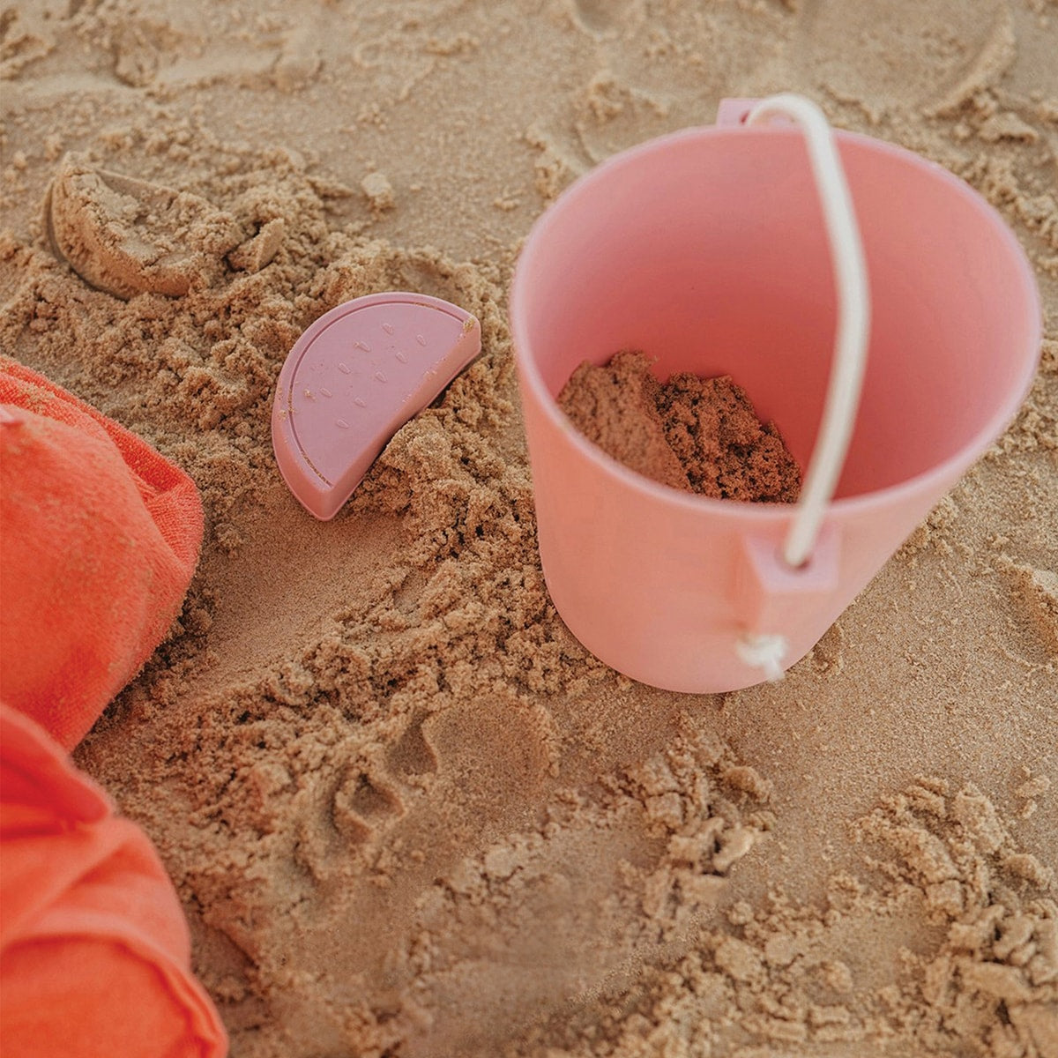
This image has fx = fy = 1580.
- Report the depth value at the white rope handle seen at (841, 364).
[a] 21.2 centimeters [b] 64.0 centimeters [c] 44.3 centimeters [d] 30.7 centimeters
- c
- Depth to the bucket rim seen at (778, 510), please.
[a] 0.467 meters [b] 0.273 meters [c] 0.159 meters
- a
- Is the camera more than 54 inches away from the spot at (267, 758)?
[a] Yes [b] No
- b
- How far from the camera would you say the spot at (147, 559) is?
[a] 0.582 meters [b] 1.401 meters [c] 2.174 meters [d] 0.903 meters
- a
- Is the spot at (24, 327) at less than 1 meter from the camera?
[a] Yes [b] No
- a
